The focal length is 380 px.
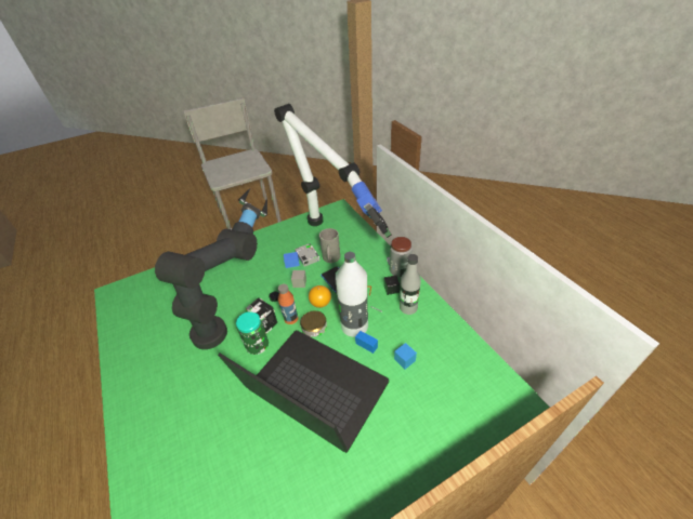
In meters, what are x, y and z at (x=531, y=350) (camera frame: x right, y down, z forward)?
(0.618, 0.306, 1.266)

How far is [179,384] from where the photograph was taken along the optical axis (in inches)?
43.48

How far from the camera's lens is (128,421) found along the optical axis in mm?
1033

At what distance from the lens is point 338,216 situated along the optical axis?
1645mm

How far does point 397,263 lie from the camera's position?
4.296 ft

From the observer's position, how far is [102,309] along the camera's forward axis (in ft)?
4.368

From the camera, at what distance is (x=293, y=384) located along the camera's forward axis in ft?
3.510

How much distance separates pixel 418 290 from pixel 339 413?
1.415 ft

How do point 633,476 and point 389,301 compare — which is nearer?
point 389,301

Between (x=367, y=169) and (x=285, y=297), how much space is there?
1.790 m

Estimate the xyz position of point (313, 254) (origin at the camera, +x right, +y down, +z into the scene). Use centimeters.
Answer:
(-12.6, -1.9, 144.0)

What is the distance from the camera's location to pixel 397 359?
1102 millimetres

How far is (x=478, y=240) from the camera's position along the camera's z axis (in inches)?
51.00

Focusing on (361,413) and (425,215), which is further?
(425,215)

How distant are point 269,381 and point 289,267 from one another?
47.4 cm

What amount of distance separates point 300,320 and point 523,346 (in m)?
0.764

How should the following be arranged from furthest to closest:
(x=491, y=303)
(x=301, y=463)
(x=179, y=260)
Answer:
(x=491, y=303) > (x=179, y=260) > (x=301, y=463)
